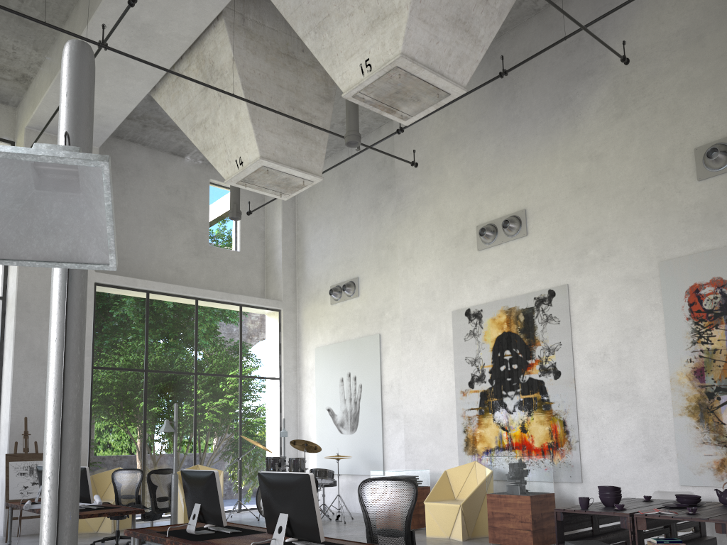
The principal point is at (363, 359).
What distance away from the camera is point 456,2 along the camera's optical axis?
7303mm

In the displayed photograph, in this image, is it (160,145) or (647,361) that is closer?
(647,361)

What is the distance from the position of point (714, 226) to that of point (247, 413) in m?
29.9

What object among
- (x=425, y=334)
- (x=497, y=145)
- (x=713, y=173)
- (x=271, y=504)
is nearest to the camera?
(x=271, y=504)

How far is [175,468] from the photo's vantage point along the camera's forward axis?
9.10 metres

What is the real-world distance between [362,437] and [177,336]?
21952 millimetres

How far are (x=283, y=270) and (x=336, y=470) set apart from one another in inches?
208

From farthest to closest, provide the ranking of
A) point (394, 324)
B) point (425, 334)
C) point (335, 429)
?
1. point (335, 429)
2. point (394, 324)
3. point (425, 334)

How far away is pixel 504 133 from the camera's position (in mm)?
10780

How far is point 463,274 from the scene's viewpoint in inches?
443

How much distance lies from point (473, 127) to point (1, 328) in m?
9.82

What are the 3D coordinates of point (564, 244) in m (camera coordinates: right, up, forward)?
(3.13, 1.79, 9.74)

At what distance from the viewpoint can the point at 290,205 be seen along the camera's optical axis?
16.2 meters

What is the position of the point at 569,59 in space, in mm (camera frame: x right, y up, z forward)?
(3275, 4753, 9901)

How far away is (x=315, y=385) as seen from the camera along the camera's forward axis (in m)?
15.1

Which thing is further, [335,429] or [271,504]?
[335,429]

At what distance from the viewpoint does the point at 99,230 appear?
45.0ft

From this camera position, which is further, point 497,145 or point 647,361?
point 497,145

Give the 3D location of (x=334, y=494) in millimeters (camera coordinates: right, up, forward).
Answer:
(-677, -3121, 14328)

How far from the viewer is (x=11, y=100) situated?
12633mm

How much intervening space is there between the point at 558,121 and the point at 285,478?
26.5ft

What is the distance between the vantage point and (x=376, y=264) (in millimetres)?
13776

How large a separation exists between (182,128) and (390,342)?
576 centimetres
